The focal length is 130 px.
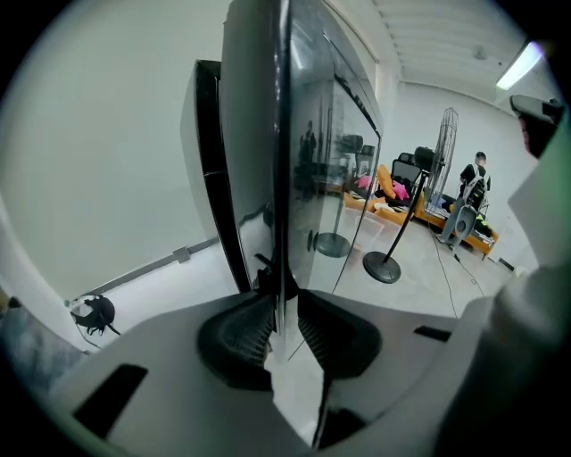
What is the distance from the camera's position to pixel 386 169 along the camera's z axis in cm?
172.2

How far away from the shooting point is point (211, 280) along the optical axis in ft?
2.000

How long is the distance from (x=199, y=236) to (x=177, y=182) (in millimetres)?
326

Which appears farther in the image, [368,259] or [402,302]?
[368,259]

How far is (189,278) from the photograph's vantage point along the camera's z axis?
60.1 centimetres

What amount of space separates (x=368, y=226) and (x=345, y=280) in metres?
0.755

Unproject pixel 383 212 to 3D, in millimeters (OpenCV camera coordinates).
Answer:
(1160, -156, 1415)

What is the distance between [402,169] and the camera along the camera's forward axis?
1.753 metres

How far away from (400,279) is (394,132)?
2360 millimetres

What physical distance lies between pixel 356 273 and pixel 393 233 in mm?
839

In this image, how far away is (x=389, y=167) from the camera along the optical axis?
194.9 centimetres

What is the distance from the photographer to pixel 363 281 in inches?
41.22

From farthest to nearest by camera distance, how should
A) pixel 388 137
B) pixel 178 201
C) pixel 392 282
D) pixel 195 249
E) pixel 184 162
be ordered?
pixel 388 137
pixel 392 282
pixel 195 249
pixel 178 201
pixel 184 162

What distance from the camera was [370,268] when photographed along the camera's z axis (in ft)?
3.687

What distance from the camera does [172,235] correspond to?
583mm

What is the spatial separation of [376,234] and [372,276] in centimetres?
45.5

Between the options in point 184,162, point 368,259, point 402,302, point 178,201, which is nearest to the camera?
point 184,162

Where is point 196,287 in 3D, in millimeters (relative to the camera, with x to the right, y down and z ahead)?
(-462, 318, 574)

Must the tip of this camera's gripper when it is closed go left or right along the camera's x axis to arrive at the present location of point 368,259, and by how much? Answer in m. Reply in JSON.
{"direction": "right", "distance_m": 0.821}

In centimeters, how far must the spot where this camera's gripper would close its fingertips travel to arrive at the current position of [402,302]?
137.5

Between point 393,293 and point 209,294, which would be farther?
point 393,293

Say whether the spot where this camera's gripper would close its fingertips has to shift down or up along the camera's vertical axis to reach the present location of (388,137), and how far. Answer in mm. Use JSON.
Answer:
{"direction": "up", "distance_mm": 1485}

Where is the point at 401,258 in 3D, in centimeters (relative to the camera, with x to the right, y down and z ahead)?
(132.2, 38.0, 125.9)

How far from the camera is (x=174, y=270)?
0.609 metres

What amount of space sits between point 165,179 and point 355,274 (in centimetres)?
148.4

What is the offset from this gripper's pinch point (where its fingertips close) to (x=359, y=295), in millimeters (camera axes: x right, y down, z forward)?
(577, 518, 831)

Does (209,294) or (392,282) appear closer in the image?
(209,294)
